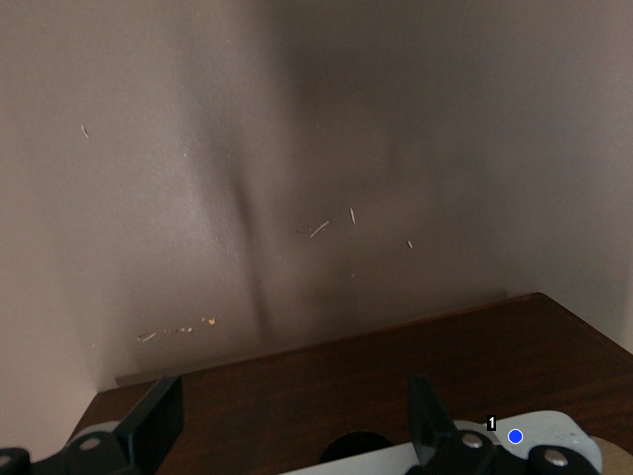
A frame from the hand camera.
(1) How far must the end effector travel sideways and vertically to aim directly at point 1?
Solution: 8.6 centimetres right, 1.1 centimetres down
